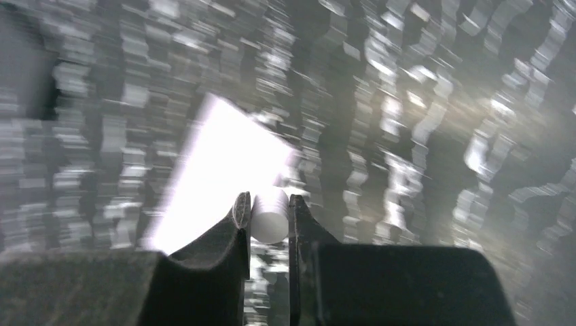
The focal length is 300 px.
is the small white cylinder at (270, 218) closer than 20 cm to the camera Yes
How much more remote from the camera is point (126, 188) than point (477, 234)? 14.3 cm.
i need the depth for point (451, 38) The camera is 22.5 cm from point (451, 38).
Is it point (293, 206) or point (170, 313) that's closer to the camera? It looks like point (170, 313) is nearer.
Give the depth of point (560, 74) relative to the camera. Roughly 20.4 cm.
